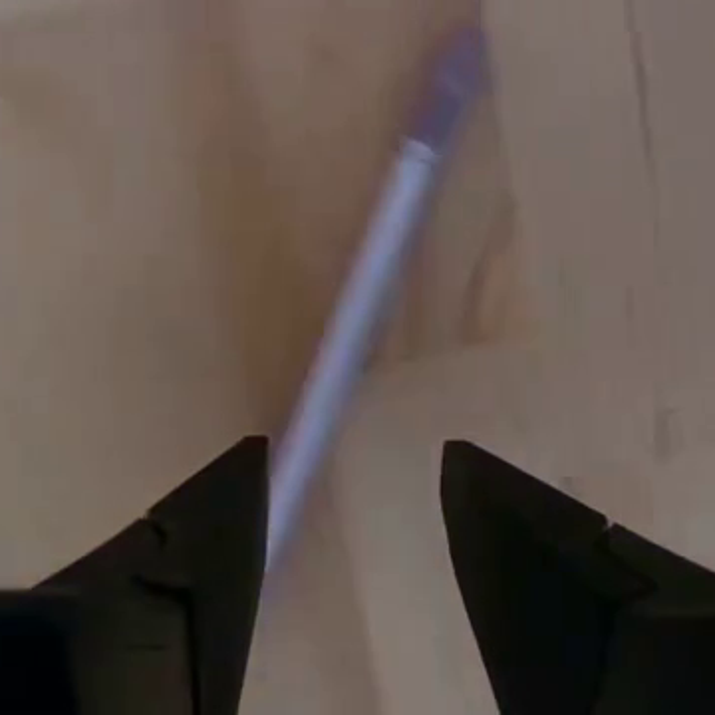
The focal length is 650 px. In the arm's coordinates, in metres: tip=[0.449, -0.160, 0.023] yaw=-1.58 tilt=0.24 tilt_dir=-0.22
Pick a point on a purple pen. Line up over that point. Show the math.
Purple pen: pixel (300, 449)
Where the gripper would land: (351, 441)
Gap right in the picture ≈ -0.010 m
Gap up in the picture ≈ -0.001 m
Picture right, in the arm's axes = (cos(yaw), sin(yaw)) = (cos(-1.58), sin(-1.58)) = (-0.009, -1.000)
Picture up, in the arm's axes = (-sin(yaw), cos(yaw)) = (1.000, -0.009)
Move = gap right * picture right + gap up * picture up = -0.010 * (-0.009, -1.000) + (-0.001) * (1.000, -0.009) = (-0.001, 0.010) m
Target = tip + move = (0.449, -0.160) + (-0.001, 0.010) = (0.448, -0.150) m
Distance to move = sqrt((-0.001)^2 + 0.010^2) = 0.010 m
Lined up before the move (within 0.02 m)? 0.010 < 0.02, so yes
